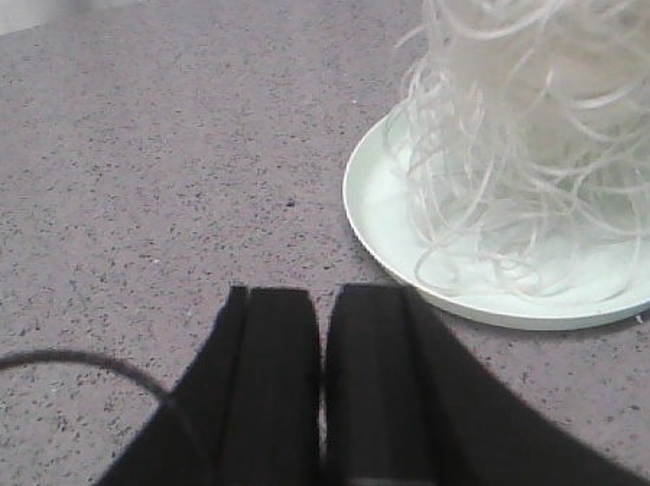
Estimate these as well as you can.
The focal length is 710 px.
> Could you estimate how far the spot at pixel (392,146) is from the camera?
Maybe 40.3 cm.
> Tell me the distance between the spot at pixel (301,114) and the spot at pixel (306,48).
Somewhere around 9.1 cm.
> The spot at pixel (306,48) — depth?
It's roughly 52.4 cm from the lens.
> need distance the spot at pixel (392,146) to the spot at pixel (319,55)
Looks like 14.3 cm.
